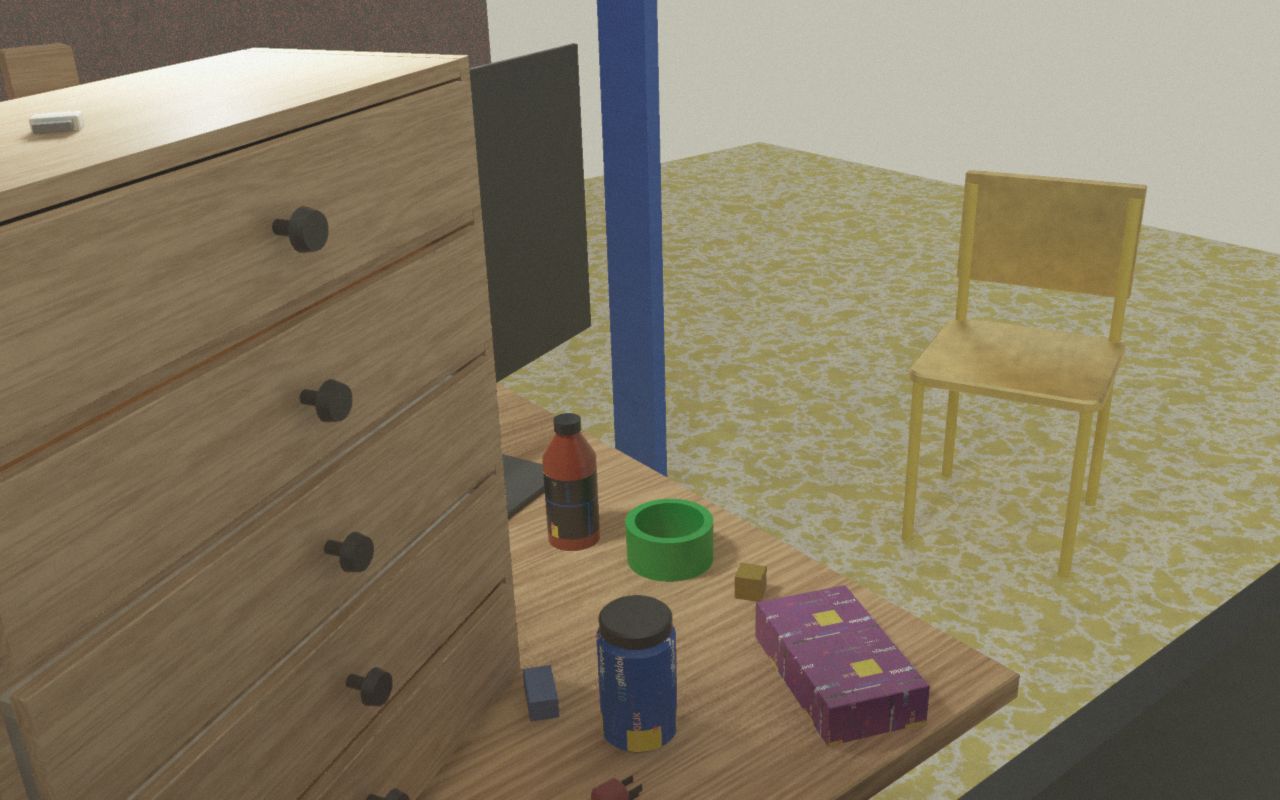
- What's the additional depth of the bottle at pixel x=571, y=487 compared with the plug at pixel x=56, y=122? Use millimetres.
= 628
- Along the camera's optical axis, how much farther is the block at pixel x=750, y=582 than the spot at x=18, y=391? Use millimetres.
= 659
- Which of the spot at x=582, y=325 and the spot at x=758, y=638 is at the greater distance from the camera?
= spot at x=582, y=325
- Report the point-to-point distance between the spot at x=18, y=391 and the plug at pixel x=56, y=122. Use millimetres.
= 188
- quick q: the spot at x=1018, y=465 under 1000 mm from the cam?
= no
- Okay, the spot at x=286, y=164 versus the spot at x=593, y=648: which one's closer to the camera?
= spot at x=286, y=164
